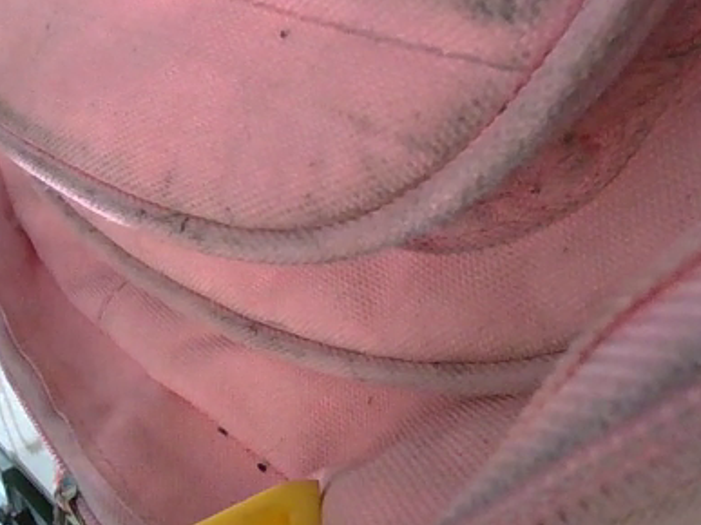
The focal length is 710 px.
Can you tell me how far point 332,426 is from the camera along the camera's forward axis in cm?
12.4

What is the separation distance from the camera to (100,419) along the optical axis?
0.520 ft

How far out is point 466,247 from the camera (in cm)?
9.9

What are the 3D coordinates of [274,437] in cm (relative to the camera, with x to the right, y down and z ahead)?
(-1.5, 3.3, 13.4)

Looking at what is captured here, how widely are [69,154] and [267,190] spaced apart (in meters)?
0.051

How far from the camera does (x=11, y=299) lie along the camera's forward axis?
7.34 inches

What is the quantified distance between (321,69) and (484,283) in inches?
1.46

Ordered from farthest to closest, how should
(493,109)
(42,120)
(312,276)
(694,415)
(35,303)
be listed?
(35,303)
(42,120)
(312,276)
(493,109)
(694,415)

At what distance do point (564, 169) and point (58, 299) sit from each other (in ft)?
0.481

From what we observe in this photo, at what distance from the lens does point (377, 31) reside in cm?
9.2

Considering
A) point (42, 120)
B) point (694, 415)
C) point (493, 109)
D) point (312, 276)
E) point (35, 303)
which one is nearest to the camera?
point (694, 415)

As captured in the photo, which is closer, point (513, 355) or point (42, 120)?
point (513, 355)

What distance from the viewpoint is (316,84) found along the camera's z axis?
0.324 feet

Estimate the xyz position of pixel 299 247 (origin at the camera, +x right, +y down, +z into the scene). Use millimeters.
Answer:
(-7, -2, 103)

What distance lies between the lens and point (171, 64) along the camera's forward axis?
0.387 ft

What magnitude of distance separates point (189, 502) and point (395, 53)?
0.315ft

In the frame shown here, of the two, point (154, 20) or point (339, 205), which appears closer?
point (339, 205)

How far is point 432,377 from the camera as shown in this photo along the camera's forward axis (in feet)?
0.344

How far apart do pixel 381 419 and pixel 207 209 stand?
0.044m

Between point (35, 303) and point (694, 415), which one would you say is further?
point (35, 303)

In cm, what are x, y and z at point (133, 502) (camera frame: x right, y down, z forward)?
(-4.5, 4.9, 14.3)

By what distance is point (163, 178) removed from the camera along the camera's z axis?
4.61 inches
